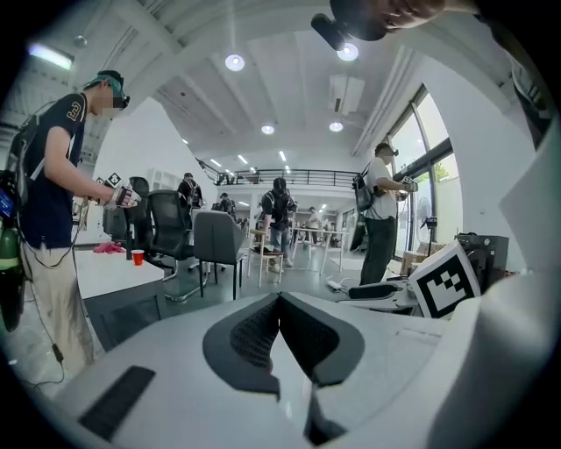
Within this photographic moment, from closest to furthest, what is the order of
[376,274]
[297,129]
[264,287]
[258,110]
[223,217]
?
[223,217] < [376,274] < [264,287] < [258,110] < [297,129]

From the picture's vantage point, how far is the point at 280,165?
21.582 feet

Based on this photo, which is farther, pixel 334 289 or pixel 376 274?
pixel 334 289

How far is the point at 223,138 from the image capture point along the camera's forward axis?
19.890 ft

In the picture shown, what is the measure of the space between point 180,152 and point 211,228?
3738 mm

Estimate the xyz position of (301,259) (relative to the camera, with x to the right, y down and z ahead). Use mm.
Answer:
(550, 825, 3165)

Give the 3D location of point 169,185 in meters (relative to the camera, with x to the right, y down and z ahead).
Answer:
(-2.868, -1.048, 2.810)

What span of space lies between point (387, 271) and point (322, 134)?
6.09 metres

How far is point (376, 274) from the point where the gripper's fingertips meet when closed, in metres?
1.43

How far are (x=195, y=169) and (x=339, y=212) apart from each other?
6271 mm

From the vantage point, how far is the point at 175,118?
431.0 centimetres

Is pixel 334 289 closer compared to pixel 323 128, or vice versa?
pixel 334 289

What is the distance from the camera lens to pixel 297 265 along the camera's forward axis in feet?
8.64

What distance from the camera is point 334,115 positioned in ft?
13.75

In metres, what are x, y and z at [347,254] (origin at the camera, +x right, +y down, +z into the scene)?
(2.240, 0.965, 4.038)

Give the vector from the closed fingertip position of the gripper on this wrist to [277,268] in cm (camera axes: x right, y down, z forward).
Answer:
(-4.1, 65.4, 199.3)

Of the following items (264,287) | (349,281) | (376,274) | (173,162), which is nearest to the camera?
(376,274)

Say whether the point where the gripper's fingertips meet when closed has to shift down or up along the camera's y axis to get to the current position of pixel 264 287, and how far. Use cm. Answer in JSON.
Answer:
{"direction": "down", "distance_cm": 70.5}

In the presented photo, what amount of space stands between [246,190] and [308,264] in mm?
4827

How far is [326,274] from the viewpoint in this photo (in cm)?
217.3

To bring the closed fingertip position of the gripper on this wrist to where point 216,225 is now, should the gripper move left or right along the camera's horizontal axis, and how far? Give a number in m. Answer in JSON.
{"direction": "left", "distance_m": 0.498}

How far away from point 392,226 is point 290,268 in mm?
1753

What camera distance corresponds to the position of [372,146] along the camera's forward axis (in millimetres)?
4371

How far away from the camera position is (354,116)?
3844 millimetres

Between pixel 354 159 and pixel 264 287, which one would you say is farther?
pixel 354 159

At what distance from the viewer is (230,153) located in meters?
6.46

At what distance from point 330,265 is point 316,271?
2.131ft
